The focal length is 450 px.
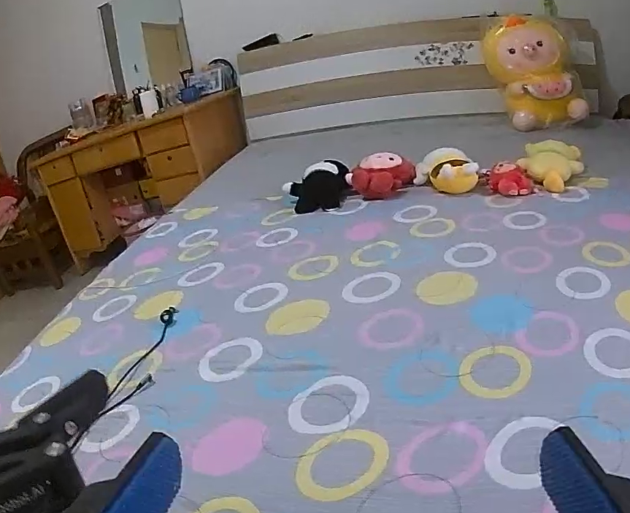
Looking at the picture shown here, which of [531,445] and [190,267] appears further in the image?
[190,267]

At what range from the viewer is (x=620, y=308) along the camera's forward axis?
0.604 meters

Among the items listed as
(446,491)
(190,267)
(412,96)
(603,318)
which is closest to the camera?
(446,491)

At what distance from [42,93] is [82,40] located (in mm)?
547

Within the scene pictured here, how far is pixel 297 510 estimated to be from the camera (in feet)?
1.418

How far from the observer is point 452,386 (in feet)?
1.811

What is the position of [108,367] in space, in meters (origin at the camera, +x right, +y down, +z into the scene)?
(-0.393, 0.195, 0.766)

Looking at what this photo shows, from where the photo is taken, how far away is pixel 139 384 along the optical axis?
2.292ft

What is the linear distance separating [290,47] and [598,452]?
7.131ft

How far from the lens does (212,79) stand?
86.59 inches

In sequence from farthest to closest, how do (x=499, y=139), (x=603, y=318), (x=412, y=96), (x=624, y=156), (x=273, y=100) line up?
(x=273, y=100) → (x=412, y=96) → (x=499, y=139) → (x=624, y=156) → (x=603, y=318)

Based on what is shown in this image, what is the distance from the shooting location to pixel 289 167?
1718 mm

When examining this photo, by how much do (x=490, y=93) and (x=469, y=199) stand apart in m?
1.098

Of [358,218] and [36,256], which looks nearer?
[358,218]

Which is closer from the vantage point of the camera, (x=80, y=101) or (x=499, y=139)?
(x=499, y=139)

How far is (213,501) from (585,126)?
190.1cm

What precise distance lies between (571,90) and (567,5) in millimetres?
580

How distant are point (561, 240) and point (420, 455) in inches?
23.75

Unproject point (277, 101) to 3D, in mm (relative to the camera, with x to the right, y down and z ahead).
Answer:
(-207, -804, 2232)

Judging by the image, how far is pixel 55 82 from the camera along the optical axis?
258.4cm

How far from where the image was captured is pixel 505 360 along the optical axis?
0.573 m

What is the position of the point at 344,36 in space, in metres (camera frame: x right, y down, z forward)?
(0.119, -1.075, 2.009)

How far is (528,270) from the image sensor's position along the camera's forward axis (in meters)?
0.764
